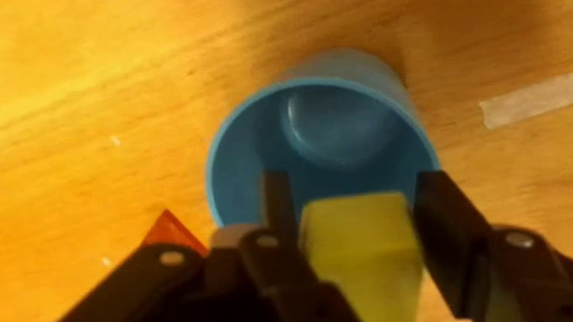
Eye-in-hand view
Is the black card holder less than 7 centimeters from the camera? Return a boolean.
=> I can't answer that: there isn't a black card holder in the photo.
